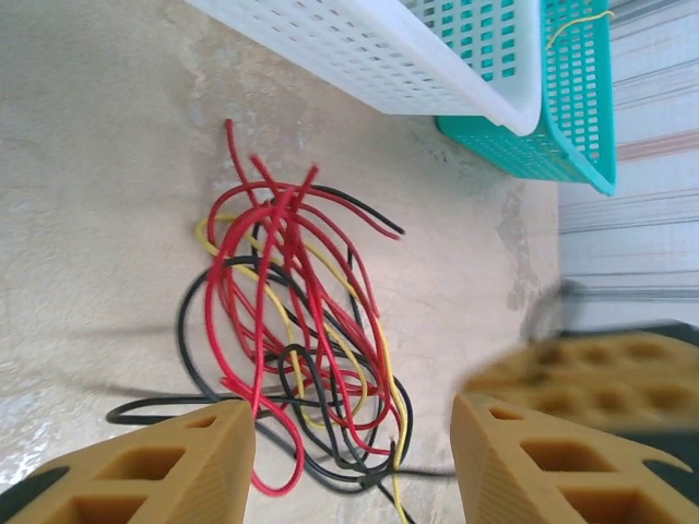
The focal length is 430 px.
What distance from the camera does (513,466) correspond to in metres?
0.063

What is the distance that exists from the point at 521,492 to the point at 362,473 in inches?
9.83

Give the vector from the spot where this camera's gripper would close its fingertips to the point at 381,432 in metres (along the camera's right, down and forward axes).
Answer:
(0.026, 0.091, 0.213)

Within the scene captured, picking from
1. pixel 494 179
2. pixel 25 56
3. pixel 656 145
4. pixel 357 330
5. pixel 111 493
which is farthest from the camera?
pixel 656 145

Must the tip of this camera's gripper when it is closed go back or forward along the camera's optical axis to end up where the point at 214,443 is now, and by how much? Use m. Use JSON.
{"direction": "back", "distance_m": 0.023}

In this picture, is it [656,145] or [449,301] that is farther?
[656,145]

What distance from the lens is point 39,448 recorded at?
156 mm

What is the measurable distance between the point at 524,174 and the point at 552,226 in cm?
19.4

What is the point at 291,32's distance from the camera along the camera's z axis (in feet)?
0.684

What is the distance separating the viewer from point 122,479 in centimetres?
6.7

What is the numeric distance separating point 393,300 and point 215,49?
0.205 meters

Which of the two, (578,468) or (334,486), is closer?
(578,468)

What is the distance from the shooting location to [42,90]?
0.534 ft

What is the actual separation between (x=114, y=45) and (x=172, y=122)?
38 mm

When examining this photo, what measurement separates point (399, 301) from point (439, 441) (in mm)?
134

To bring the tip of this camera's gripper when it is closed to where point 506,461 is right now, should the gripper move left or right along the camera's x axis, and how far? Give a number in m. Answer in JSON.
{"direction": "right", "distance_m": 0.024}

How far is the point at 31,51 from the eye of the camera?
161 millimetres

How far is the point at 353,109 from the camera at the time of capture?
0.303 metres

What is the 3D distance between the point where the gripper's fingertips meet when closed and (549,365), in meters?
0.066

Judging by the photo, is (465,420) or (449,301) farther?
(449,301)

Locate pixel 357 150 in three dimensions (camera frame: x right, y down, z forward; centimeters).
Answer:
(0.9, -7.8, 30.4)

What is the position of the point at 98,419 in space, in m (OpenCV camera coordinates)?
(-0.100, 0.065, 0.171)

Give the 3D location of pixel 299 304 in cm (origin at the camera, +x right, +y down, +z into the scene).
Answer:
(-2.4, 2.4, 22.8)

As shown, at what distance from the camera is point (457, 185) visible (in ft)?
1.363

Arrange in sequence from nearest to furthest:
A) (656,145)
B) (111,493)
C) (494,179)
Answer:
1. (111,493)
2. (494,179)
3. (656,145)

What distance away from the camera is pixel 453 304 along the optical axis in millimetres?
398

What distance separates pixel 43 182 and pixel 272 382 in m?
0.145
